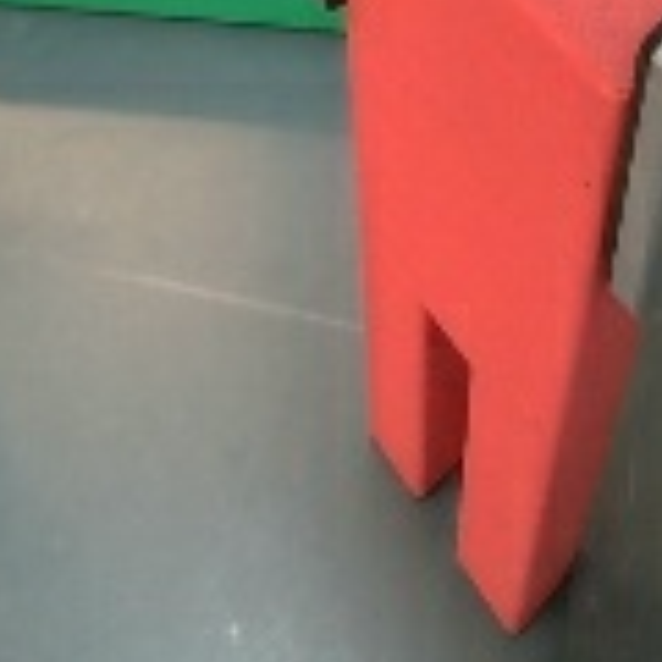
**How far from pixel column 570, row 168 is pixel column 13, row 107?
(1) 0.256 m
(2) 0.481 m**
1

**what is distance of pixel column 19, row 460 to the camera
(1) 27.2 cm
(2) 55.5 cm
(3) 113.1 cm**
1

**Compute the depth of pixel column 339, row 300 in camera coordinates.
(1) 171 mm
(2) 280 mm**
2

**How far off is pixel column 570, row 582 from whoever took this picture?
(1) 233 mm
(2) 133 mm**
1

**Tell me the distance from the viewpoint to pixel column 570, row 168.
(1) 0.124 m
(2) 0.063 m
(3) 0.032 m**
1

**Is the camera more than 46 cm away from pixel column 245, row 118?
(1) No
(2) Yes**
1

